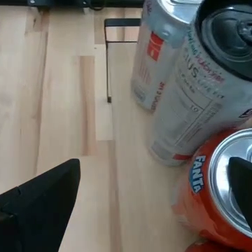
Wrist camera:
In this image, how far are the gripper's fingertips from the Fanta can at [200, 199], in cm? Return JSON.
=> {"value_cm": 3.0}
